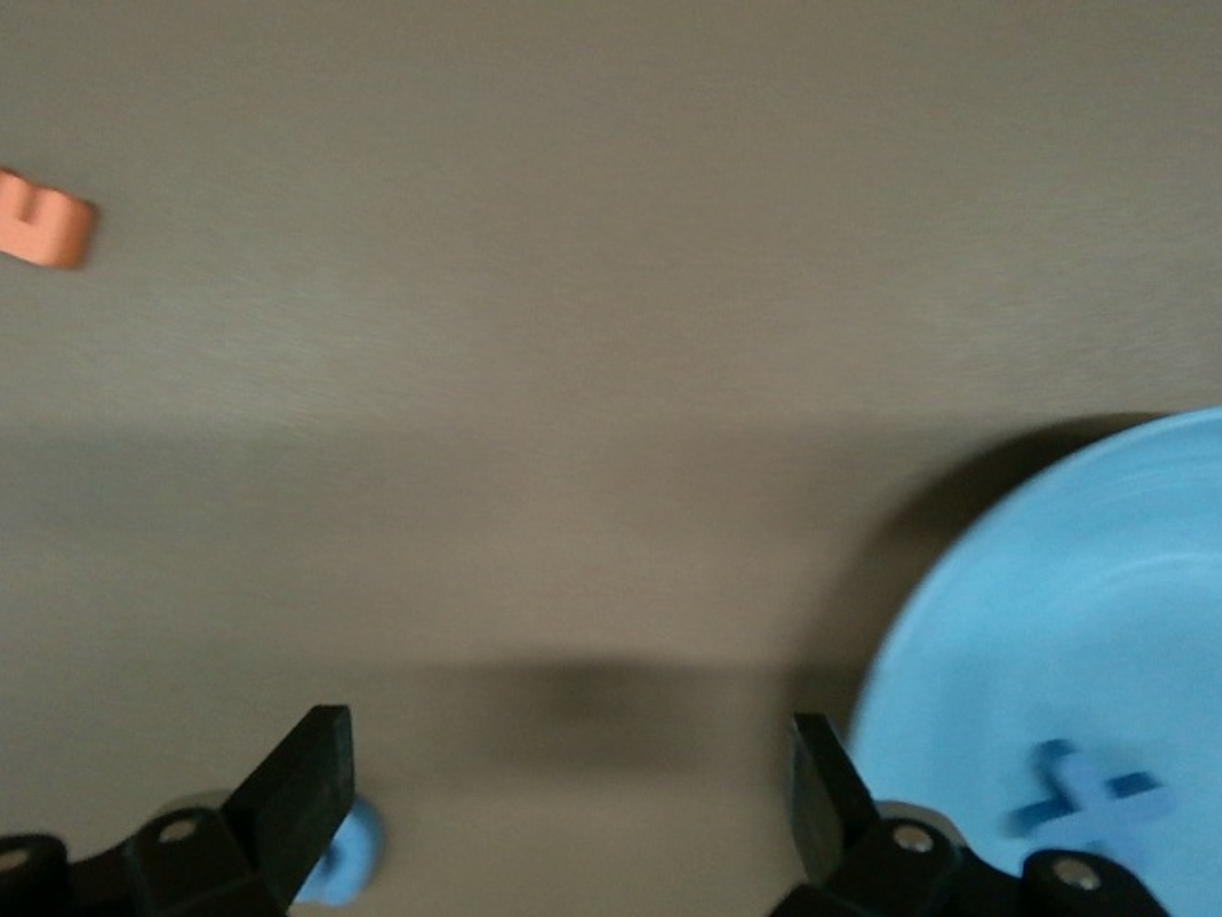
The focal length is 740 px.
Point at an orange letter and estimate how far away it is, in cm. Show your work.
Position in the image: (44, 224)
Edge pixels: (25, 258), (50, 190)
Size in pixels = sqrt((50 - 25)**2 + (258 - 190)**2) = 72 px
True size ~ 2.0 cm
Distance = focal length * true size / size in pixels = 740 * 2.0 / 72 = 20.6 cm
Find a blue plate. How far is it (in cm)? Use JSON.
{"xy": [1058, 644], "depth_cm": 19.5}
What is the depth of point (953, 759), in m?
0.196
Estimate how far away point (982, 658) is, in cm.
19.5
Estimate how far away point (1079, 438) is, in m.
0.198
